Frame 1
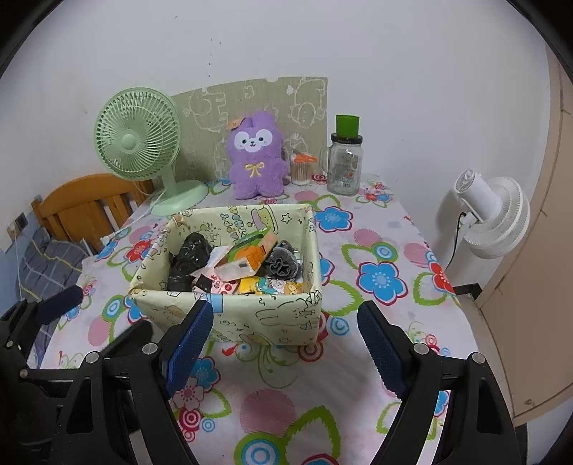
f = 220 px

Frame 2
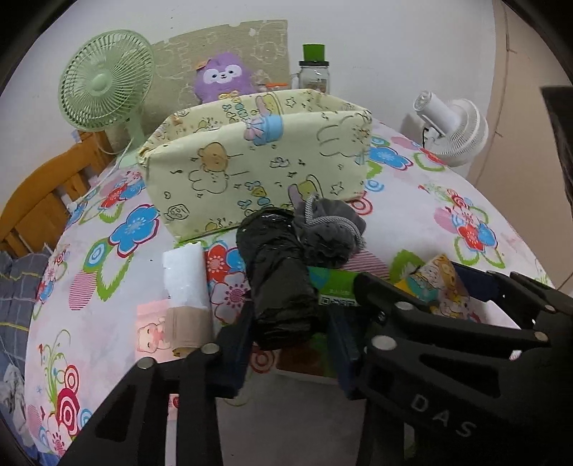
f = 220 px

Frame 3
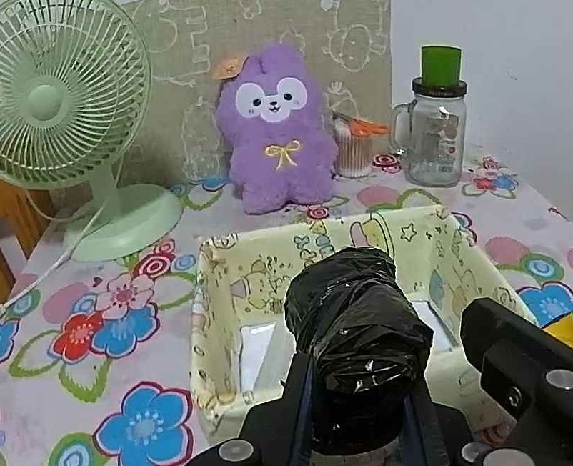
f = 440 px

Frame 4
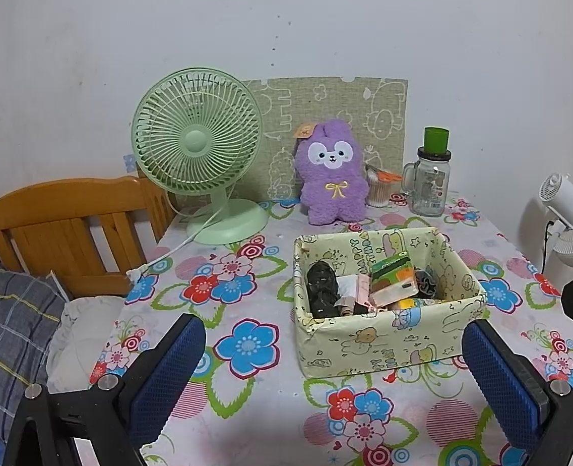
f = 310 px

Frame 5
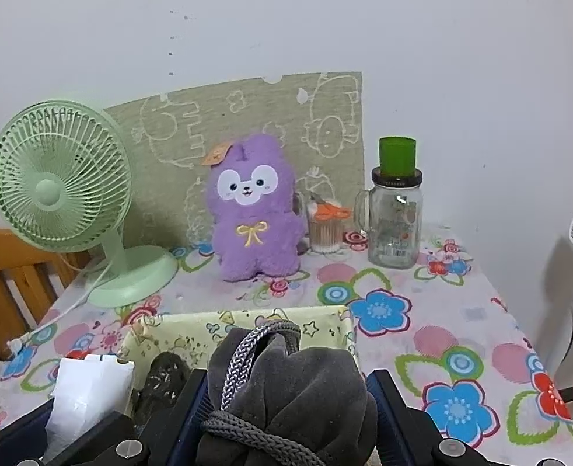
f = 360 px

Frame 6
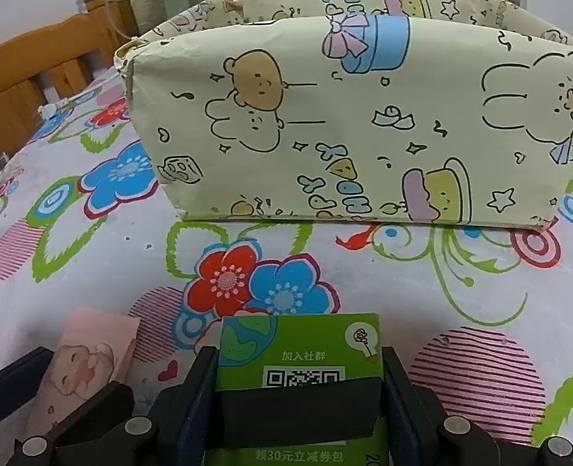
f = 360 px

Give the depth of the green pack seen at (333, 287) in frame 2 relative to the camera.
5.2 inches
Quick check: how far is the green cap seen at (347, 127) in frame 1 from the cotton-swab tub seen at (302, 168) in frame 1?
6.4 inches
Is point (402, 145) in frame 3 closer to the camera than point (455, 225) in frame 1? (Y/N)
Y
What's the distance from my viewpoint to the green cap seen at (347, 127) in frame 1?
16.0 inches
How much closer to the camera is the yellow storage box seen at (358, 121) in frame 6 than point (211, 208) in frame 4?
19.9 inches
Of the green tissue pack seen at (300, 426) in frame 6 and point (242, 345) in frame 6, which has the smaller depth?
the green tissue pack seen at (300, 426) in frame 6
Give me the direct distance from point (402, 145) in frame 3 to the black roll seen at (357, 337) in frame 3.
20.6 inches
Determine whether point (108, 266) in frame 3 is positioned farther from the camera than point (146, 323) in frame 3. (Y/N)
Y
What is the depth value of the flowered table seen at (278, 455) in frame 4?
9.5 inches
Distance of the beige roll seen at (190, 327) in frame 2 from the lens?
4.9 inches
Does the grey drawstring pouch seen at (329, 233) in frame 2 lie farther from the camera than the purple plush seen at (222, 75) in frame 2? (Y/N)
N
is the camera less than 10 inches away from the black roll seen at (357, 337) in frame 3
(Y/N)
Y
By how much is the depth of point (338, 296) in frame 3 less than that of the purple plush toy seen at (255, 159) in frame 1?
13.5 inches
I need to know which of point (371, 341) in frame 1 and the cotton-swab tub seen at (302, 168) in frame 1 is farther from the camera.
the cotton-swab tub seen at (302, 168) in frame 1
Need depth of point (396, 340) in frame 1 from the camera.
3.0 inches
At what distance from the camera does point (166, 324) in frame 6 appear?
5.9 inches
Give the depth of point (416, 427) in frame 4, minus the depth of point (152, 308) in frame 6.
3.6 inches
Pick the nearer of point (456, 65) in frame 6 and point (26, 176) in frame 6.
point (456, 65) in frame 6
